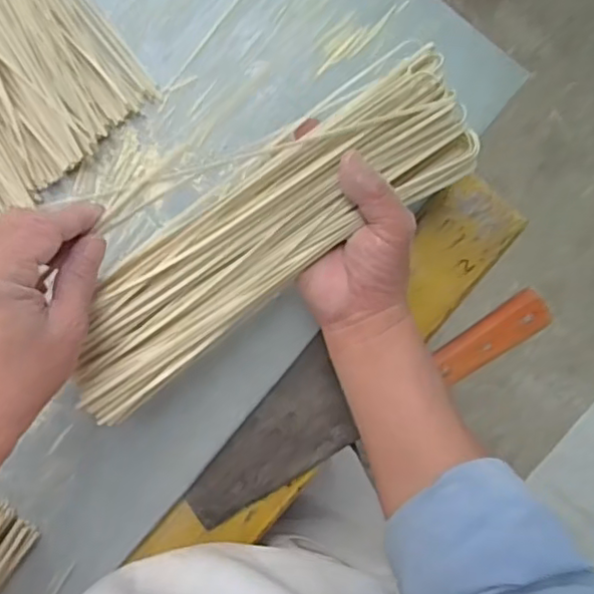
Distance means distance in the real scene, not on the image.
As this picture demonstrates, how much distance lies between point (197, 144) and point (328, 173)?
0.137 metres

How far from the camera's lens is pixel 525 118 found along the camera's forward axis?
50.51 inches

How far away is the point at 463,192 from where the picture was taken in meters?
0.475

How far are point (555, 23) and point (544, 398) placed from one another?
772 mm

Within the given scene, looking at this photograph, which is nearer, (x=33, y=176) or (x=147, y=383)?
(x=147, y=383)

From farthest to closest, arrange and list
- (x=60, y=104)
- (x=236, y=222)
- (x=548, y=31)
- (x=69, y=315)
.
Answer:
1. (x=548, y=31)
2. (x=60, y=104)
3. (x=236, y=222)
4. (x=69, y=315)

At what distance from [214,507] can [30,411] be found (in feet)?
0.684

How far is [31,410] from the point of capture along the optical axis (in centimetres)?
32.3

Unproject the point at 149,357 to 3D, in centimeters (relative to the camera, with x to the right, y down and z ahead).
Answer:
(-8.9, 3.7, 37.9)

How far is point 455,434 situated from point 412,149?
173mm

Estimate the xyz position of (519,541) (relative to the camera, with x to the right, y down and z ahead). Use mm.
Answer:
(117, 129, 332)

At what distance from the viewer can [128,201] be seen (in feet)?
1.517

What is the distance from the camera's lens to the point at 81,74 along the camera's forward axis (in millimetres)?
443

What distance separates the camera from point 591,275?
4.395 ft

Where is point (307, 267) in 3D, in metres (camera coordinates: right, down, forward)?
(0.007, -0.018, 0.392)

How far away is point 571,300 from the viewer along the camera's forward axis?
4.402 feet

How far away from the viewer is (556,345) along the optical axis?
53.16 inches

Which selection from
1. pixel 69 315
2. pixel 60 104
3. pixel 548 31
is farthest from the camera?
pixel 548 31

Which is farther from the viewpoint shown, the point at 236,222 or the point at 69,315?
the point at 236,222

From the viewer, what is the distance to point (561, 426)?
1.364m

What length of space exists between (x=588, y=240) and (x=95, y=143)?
116.2 cm

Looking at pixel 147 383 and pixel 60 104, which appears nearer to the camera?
pixel 147 383

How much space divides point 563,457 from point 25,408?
4.245 ft
